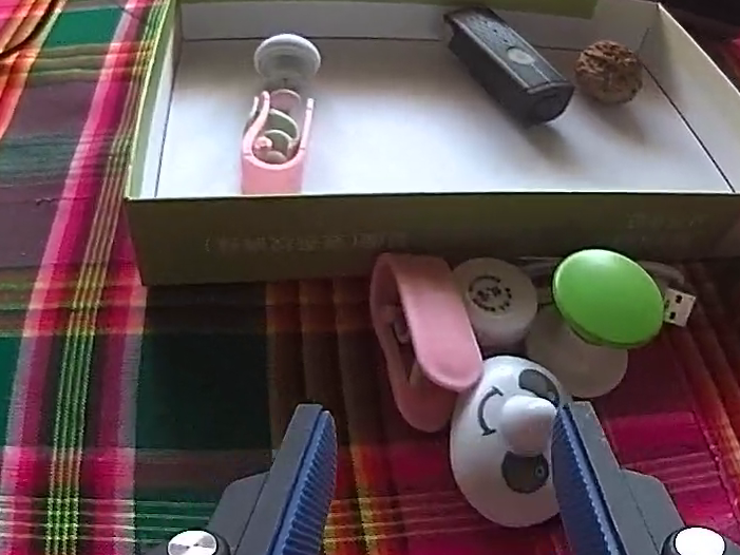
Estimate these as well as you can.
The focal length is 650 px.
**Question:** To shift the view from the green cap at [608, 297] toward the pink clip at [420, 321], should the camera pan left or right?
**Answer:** left

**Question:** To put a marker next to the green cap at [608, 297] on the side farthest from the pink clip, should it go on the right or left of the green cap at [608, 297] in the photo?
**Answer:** right

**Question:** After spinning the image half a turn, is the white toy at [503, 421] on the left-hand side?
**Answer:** yes

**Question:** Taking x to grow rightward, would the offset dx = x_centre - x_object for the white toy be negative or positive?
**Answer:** negative

